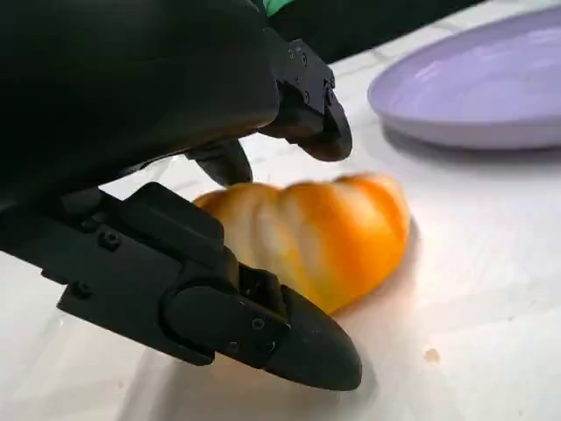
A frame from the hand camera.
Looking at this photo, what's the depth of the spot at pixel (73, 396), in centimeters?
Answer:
Looks like 15.7 cm.
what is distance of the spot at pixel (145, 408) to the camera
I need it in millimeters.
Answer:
Somewhere near 139 mm.
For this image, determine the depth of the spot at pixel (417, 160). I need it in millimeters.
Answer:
About 225 mm from the camera.
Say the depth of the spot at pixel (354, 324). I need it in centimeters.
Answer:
It's roughly 13.7 cm from the lens.
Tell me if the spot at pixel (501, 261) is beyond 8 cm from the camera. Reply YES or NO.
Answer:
YES.
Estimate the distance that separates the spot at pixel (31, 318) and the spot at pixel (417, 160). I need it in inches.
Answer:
About 10.9 in apart.
